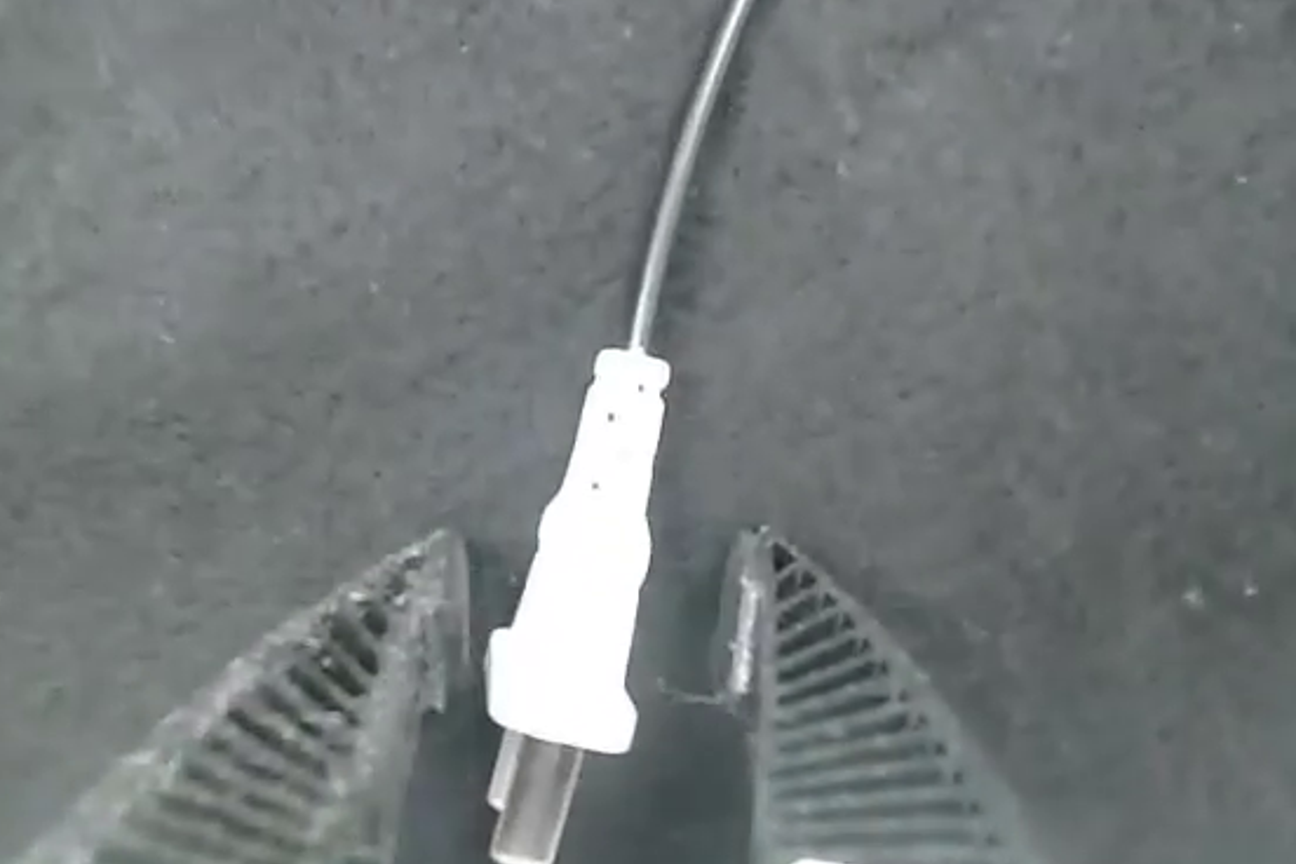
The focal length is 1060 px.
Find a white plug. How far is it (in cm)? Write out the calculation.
Location: (557, 665)
Edge pixels: (556, 743), (590, 388)
Size in pixels = sqrt((590 - 556)**2 + (743 - 388)**2) = 357 px
Real size ~ 4.2 cm
Depth = focal length * real size / size in pixels = 1060 * 4.2 / 357 = 12.5 cm
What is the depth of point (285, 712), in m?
0.098
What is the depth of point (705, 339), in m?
0.128
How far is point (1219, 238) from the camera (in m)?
0.125
